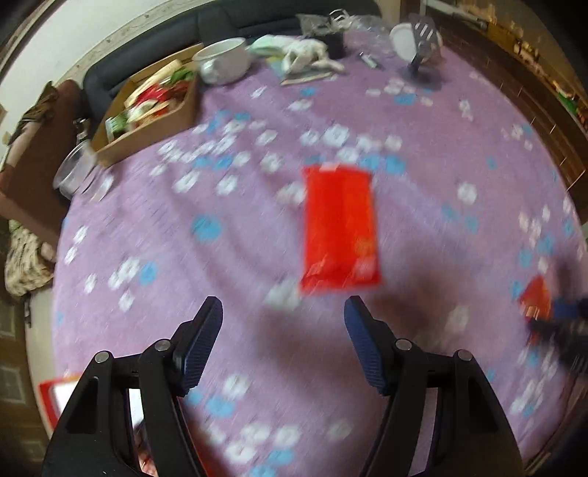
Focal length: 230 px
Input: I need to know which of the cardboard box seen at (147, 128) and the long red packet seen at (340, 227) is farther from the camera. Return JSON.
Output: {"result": "cardboard box"}
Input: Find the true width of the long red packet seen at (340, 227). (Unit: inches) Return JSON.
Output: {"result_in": 2.2}
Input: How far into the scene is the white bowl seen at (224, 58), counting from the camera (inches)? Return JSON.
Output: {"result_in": 9.9}
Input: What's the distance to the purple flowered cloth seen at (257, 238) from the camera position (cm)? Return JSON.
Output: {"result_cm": 19.1}
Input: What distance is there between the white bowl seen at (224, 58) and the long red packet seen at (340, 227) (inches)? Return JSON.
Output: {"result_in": 12.1}
